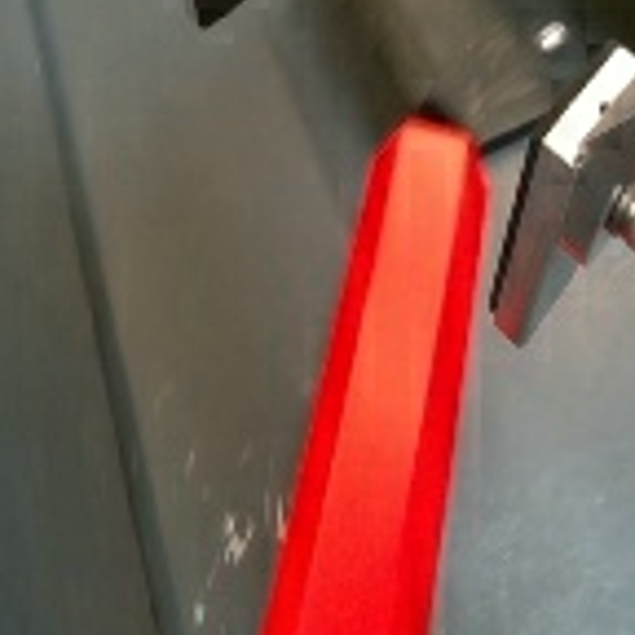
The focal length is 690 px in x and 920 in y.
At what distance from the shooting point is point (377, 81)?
0.280m

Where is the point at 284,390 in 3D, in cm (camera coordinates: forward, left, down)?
(22.7, 1.1, 1.8)

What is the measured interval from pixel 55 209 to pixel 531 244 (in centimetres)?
17.7

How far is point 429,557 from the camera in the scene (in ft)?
0.582

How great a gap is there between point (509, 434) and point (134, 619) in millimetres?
118

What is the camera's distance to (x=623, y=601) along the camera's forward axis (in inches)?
7.77

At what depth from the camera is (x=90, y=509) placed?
192mm

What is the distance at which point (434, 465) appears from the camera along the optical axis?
183 millimetres

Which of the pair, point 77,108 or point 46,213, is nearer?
point 46,213

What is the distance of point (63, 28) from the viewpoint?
0.299m

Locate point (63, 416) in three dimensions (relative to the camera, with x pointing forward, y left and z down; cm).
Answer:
(20.1, 7.3, 2.1)

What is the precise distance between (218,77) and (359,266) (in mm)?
112

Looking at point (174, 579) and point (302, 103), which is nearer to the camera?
point (174, 579)

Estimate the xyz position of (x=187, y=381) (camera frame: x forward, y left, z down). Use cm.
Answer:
(22.9, 4.3, 1.6)

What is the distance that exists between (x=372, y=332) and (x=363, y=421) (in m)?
0.020

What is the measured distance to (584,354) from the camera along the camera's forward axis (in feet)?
0.748

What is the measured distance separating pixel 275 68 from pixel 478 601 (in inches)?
6.90

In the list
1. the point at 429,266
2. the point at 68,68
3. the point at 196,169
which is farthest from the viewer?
the point at 68,68

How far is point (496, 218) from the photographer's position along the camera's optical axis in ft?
0.824

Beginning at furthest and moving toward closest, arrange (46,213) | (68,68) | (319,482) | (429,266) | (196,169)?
(68,68), (196,169), (46,213), (429,266), (319,482)

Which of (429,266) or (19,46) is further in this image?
(19,46)

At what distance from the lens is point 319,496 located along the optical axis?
176 mm

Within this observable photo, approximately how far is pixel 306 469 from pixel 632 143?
0.371ft
